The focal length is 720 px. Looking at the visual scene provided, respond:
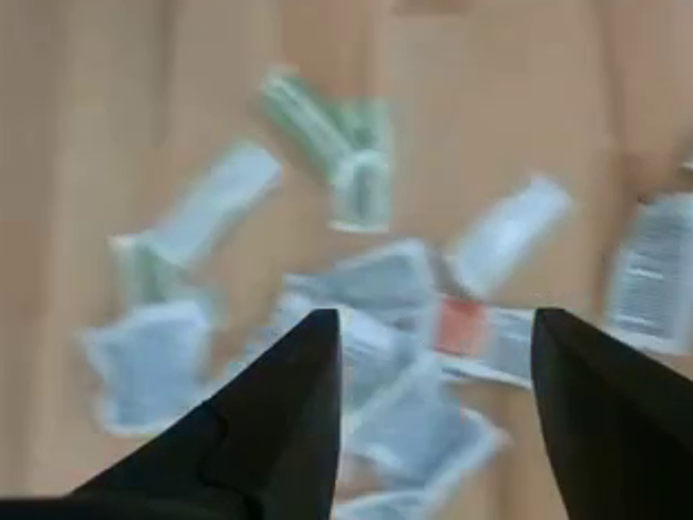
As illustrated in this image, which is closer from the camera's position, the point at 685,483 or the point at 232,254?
the point at 685,483

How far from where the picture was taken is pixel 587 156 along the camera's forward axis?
0.947 feet

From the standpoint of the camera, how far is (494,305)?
0.28m

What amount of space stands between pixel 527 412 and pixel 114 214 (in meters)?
0.18

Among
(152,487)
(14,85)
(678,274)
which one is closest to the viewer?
(152,487)

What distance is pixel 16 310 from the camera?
11.85 inches

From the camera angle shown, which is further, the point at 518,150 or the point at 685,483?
the point at 518,150

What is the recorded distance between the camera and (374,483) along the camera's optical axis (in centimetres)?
27.5

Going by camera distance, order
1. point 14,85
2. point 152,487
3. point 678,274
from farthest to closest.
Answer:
point 14,85 → point 678,274 → point 152,487

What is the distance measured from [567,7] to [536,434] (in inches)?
7.00

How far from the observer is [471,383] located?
10.89 inches

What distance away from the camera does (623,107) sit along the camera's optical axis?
291mm

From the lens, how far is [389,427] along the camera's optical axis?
27.5 cm

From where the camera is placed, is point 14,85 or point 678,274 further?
point 14,85

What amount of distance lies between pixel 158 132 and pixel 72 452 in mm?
133

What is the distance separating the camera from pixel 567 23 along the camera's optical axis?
300mm

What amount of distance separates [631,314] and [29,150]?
0.26 metres

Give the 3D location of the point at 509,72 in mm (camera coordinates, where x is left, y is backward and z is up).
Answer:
(-69, -298, 79)

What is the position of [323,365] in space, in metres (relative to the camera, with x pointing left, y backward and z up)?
(0.003, -0.087, -0.012)

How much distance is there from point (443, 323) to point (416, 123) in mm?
84

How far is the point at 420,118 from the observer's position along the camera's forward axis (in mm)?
298

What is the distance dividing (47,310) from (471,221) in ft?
0.57

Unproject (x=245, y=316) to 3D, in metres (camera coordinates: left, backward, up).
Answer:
(0.039, -0.290, -0.022)
